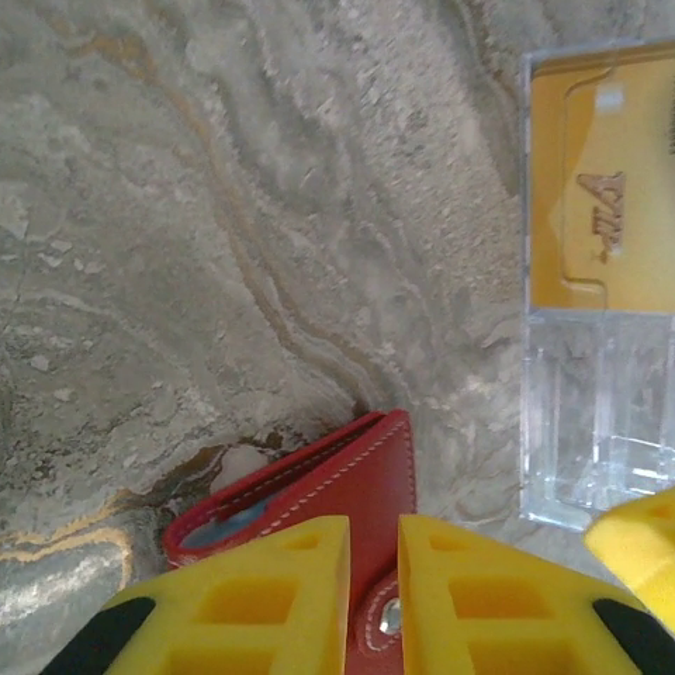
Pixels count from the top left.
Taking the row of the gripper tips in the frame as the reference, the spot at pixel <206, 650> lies below it.
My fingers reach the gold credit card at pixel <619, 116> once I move 8.4 cm to the right, 6.0 cm up and 13.5 cm forward.
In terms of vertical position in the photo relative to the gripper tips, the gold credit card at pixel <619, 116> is further up.
